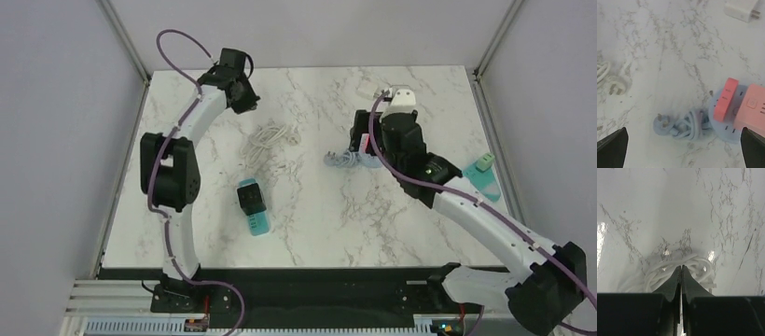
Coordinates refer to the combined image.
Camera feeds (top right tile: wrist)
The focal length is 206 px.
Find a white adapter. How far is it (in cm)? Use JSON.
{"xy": [742, 4], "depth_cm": 42.4}
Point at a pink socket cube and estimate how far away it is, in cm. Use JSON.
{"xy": [760, 110], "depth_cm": 28.4}
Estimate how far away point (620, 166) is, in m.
0.14
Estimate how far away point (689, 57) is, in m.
0.43
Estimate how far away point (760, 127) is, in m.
0.28
